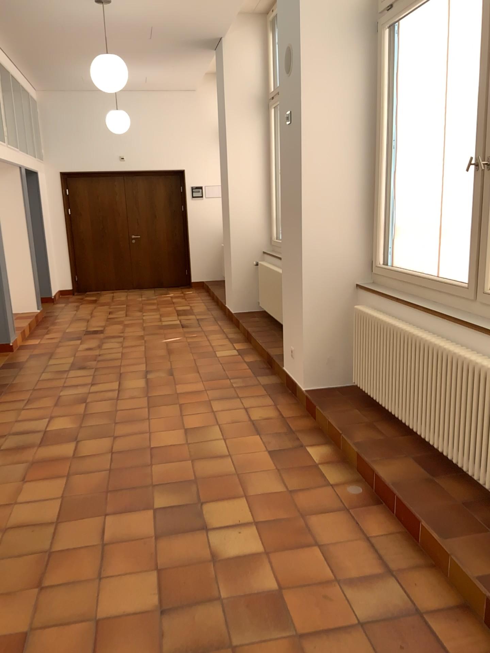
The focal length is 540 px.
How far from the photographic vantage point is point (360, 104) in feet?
12.9

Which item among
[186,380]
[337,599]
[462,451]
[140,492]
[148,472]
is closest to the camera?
[337,599]

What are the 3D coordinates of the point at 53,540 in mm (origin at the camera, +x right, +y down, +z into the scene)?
(-920, 1071, 2631)

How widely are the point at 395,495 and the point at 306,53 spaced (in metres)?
2.99

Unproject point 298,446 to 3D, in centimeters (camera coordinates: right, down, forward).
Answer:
(36, 83, 357)

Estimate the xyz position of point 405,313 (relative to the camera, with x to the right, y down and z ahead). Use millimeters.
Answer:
(1031, -35, 3467)

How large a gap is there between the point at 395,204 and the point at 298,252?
32.3 inches

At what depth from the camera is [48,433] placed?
3873 millimetres

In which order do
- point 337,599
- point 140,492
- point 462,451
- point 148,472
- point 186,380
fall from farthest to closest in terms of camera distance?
point 186,380, point 148,472, point 140,492, point 462,451, point 337,599

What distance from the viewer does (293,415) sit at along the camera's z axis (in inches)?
162

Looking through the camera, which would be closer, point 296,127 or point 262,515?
point 262,515

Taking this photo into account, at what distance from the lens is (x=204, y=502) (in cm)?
292

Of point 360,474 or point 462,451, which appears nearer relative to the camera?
point 462,451

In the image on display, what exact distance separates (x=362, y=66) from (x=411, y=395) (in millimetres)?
2343

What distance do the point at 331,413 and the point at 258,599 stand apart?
1857 millimetres

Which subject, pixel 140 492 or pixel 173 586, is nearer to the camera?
pixel 173 586

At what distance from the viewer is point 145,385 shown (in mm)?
4859

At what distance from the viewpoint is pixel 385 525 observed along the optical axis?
2684 mm

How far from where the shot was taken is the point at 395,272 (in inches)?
153

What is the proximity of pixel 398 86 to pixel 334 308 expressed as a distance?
1685mm

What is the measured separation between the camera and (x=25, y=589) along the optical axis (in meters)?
2.31

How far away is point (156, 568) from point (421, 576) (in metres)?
1.15

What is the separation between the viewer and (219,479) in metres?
3.17
